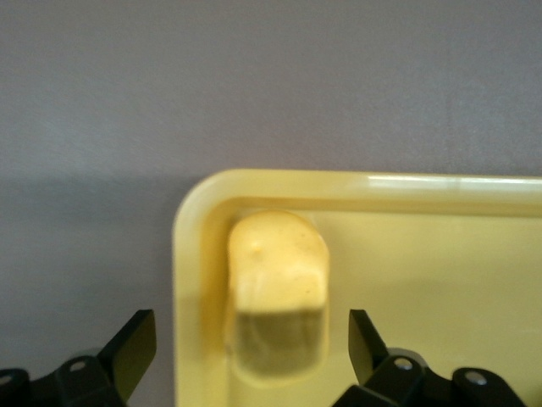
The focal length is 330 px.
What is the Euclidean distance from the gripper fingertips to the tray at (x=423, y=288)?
10.9 centimeters
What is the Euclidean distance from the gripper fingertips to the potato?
2.3 centimeters
